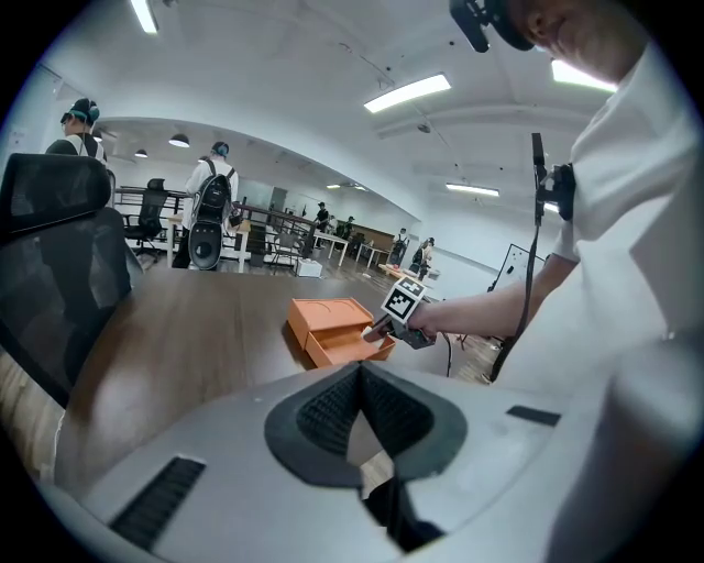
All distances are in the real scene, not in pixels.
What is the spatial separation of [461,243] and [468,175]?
1.869 meters

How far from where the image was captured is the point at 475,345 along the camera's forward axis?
2531mm

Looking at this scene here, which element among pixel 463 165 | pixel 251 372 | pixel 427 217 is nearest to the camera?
pixel 251 372

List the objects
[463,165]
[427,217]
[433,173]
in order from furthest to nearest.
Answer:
[427,217] → [433,173] → [463,165]

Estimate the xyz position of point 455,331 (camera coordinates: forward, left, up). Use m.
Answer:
(0.313, -0.216, -0.109)

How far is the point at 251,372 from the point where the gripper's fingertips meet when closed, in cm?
33.1

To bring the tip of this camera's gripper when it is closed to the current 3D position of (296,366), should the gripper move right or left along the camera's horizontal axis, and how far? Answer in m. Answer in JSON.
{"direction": "left", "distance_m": 0.147}

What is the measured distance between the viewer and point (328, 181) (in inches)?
213.66

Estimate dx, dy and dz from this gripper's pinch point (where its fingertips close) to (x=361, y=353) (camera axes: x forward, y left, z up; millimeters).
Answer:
(372, -14, -170)

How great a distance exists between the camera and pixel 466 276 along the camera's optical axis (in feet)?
13.500

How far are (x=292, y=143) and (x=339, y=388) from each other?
12.303 feet

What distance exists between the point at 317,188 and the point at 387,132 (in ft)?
10.579

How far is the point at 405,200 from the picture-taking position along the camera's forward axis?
4552 millimetres

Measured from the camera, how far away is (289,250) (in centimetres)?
314.8

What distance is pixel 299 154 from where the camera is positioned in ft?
8.821

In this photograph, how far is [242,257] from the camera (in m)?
1.952

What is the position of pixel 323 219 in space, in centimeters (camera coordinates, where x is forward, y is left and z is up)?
(529.2, 100.9, 204.3)

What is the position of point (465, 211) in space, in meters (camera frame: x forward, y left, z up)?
(4.143, -3.277, 2.030)

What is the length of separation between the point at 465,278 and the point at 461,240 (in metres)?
1.121

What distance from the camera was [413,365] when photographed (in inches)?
19.80

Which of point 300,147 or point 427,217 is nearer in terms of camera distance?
point 300,147

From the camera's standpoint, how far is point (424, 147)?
2988 mm

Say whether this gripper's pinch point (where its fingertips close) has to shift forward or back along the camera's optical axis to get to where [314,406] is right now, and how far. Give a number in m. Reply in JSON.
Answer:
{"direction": "back", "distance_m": 0.046}

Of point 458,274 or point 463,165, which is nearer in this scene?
point 463,165

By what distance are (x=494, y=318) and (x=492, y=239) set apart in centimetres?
494.5

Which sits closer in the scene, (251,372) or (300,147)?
(251,372)

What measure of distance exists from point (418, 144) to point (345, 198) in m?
3.144
